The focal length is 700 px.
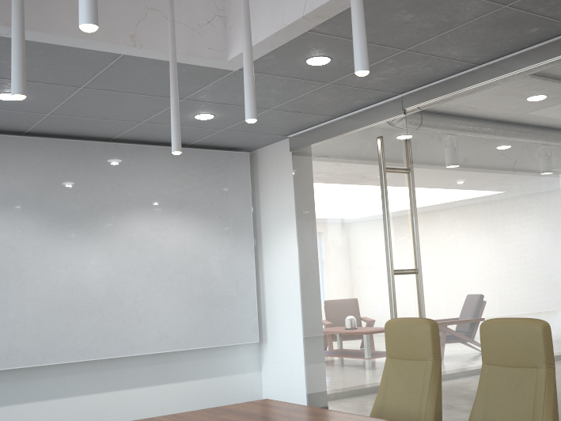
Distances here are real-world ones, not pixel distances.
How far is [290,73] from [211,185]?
3056 millimetres

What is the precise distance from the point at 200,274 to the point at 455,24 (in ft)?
15.3

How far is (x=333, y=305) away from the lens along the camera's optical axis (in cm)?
794

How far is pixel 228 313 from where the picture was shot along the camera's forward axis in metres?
8.80

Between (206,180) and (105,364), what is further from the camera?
(206,180)

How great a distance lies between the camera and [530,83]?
5830mm

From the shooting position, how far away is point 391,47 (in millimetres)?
5606

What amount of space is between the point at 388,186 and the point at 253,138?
2.17m

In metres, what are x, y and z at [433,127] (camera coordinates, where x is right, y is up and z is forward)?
(1.47, 0.80, 6.73)

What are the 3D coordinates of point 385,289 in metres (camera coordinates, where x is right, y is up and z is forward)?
(1.08, -0.81, 7.24)

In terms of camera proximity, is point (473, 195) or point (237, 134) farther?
point (237, 134)

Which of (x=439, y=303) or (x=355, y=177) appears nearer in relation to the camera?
(x=439, y=303)

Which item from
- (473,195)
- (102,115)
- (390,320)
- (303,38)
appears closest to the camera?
(390,320)

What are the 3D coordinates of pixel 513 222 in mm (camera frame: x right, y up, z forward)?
(1979, -104, 5952)

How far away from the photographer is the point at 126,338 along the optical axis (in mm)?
8020

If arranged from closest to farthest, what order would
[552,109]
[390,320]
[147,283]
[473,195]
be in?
[390,320] < [552,109] < [473,195] < [147,283]

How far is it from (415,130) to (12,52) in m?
4.40

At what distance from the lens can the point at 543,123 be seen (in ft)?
18.8

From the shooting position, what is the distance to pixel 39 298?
24.7ft

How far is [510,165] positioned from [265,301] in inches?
163

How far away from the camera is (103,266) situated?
7.96 meters

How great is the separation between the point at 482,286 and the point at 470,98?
5.57 ft

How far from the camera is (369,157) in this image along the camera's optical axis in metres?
7.47
